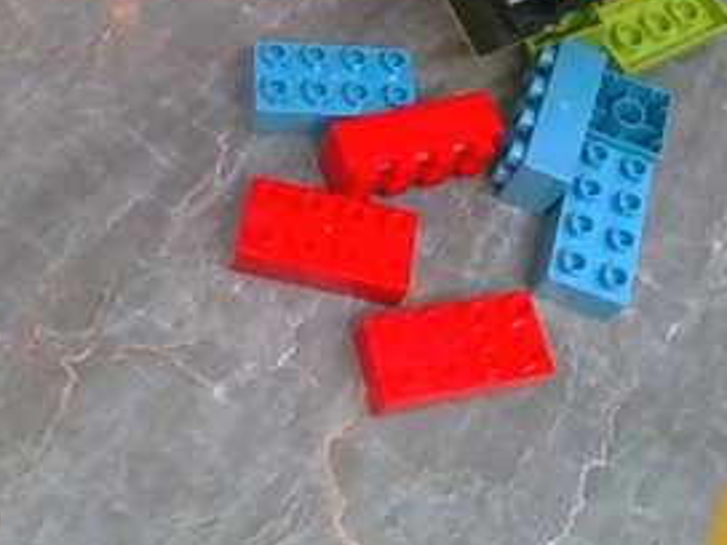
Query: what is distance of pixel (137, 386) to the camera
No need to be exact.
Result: 37 centimeters
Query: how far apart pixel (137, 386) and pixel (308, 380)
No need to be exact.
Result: 6 centimeters
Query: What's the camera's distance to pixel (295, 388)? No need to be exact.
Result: 38 centimeters
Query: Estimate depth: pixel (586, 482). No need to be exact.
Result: 40 centimeters
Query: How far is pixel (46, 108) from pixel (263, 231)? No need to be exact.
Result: 10 centimeters
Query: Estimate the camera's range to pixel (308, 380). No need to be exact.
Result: 38 centimeters
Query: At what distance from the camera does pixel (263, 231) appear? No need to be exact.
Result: 38 centimeters
